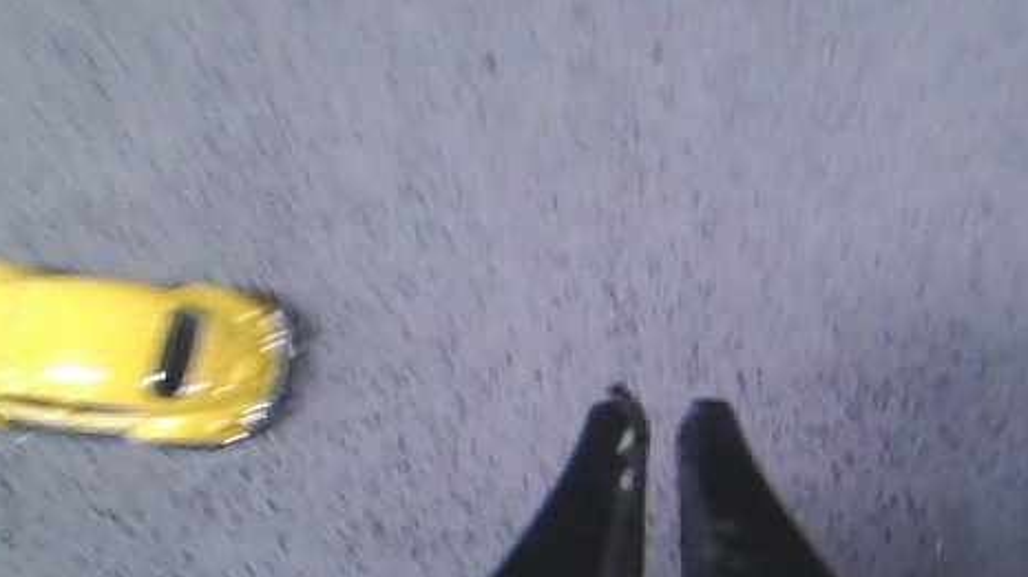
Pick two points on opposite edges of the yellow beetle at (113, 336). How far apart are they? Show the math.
Real size: about 4.4 cm
Edges: (105, 431), (118, 281)
Size in the image = sqrt((118 - 105)^2 + (431 - 281)^2) = 151 px
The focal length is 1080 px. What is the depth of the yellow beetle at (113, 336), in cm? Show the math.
Depth = focal length * real size / size in the image = 1080 * 4.4 / 151 = 31.5 cm
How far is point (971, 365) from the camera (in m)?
0.35
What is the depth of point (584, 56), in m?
0.39
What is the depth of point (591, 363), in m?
0.35
